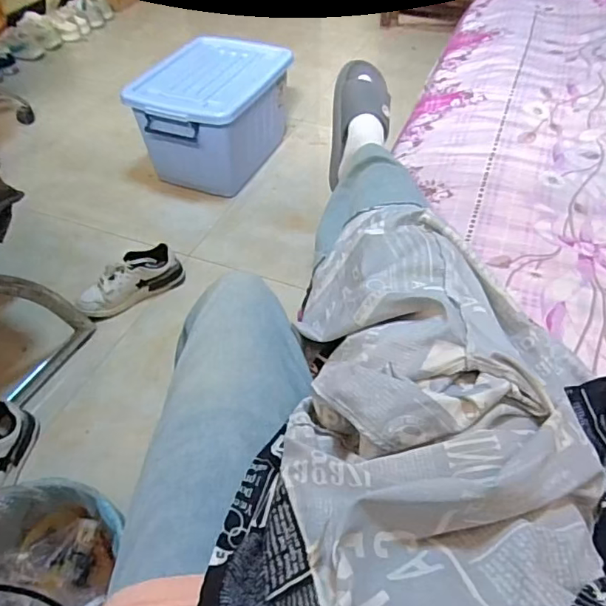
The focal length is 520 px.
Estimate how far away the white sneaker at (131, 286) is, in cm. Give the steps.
Edge pixels: (77, 307), (178, 259)
Actual span across the line of sight ≈ 27.6 cm
Span in pixels = √((178 − 77)² + (307 − 259)²) = 112 px
Distance from the camera = focal length × actual span ÷ span in pixels = 520 × 27.6 ÷ 112 = 128.1 cm
